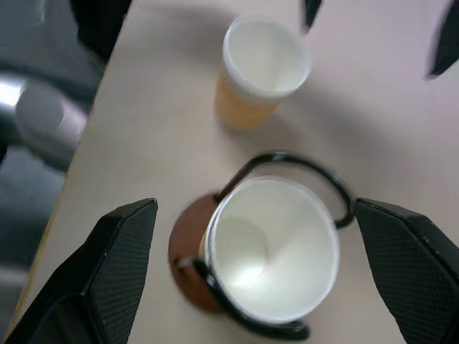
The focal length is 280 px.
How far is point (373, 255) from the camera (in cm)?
9.0
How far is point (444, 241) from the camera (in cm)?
6.8
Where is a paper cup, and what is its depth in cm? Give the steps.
Location: (267, 64)
Edge pixels: (256, 125), (273, 21)
Apparent span = sqrt((273 - 256)^2 + (125 - 21)^2) = 105 px
Actual span ≈ 9.1 cm
Depth = focal length * actual span / apparent span = 280 * 9.1 / 105 = 24.3 cm
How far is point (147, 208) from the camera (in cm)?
9.4
